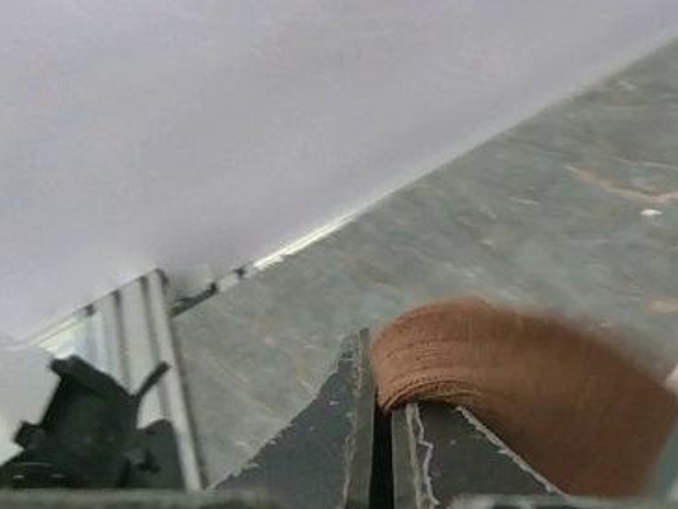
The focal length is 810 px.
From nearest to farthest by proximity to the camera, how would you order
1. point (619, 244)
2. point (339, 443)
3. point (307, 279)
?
point (339, 443)
point (619, 244)
point (307, 279)

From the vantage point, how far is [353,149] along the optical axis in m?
0.803

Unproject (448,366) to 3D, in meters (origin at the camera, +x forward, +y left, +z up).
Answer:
(0.121, -0.017, -0.017)

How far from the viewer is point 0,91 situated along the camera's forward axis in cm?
68.2

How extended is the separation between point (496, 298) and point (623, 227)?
0.362 feet

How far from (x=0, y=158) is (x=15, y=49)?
0.099 meters

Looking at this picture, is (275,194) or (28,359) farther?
(275,194)

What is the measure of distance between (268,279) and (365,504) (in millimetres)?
653

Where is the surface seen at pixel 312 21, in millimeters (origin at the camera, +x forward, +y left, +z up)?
(723, 22, 208)

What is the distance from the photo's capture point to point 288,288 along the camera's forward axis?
27.66 inches

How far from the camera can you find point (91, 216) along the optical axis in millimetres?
763

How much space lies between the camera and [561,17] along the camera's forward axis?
788 millimetres

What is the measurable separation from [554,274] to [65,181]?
1.439ft

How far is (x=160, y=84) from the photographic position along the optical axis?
71.6 cm

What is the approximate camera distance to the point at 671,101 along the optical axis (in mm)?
679

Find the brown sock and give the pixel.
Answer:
[522,389]

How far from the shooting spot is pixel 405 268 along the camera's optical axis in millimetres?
659

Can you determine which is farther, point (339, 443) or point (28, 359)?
point (28, 359)
